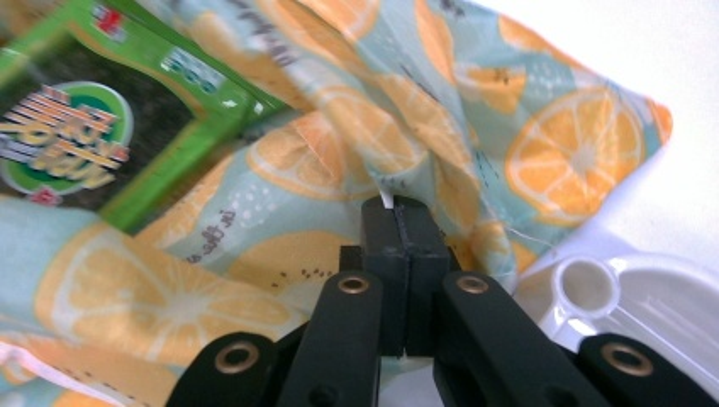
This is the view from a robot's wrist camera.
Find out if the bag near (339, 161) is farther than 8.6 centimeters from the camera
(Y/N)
Y
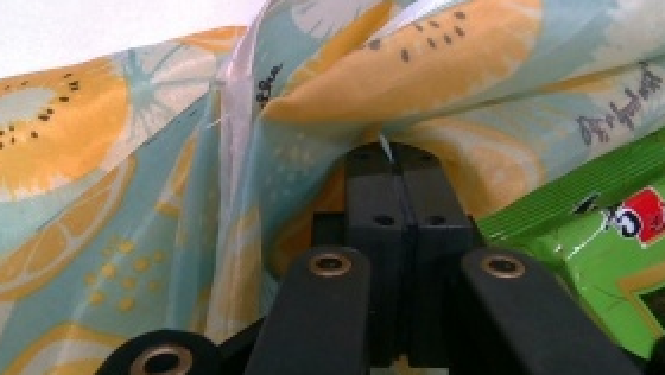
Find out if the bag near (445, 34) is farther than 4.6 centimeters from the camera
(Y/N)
Y
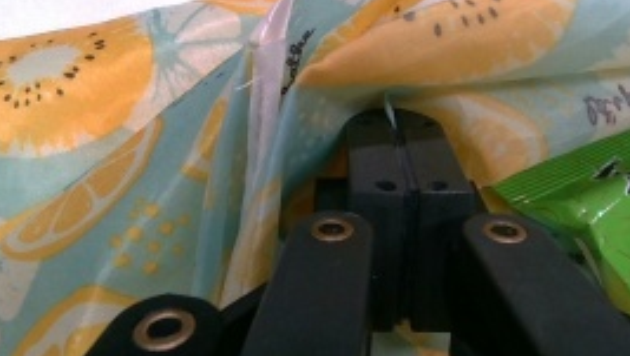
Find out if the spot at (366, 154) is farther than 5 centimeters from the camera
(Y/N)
Y
